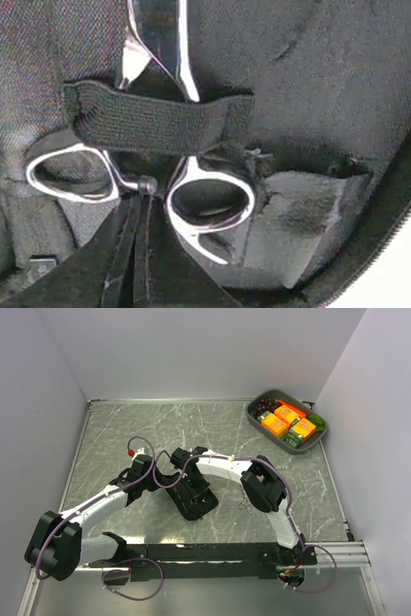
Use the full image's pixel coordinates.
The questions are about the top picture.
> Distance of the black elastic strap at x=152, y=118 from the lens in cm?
approx. 11.6cm
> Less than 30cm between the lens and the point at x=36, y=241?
yes
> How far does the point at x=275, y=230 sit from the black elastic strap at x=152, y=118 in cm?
approx. 5.9cm
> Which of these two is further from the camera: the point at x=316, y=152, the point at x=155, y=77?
the point at x=316, y=152
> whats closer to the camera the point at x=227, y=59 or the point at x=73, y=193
the point at x=227, y=59
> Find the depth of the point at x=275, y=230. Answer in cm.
approx. 15.8cm
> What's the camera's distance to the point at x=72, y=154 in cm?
approx. 13.2cm
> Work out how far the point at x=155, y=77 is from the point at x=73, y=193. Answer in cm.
approx. 4.4cm
